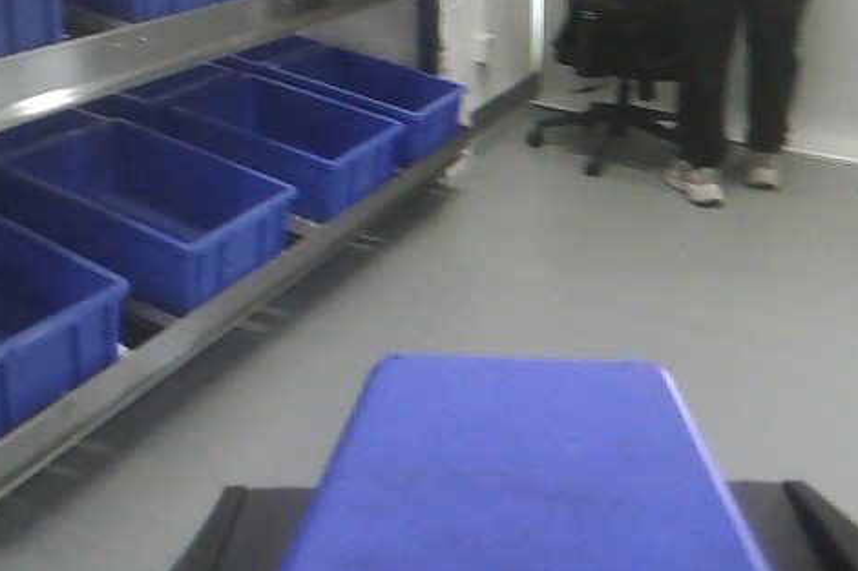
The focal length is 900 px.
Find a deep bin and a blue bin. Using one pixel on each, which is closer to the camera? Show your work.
Deep bin: at (256, 106), depth ≈ 233.1 cm
Blue bin: at (37, 289), depth ≈ 153.0 cm
Comparison: 153.0 < 233.1
Closer to the camera: blue bin
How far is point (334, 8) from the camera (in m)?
1.908
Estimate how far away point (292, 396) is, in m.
1.816
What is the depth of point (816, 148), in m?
3.233
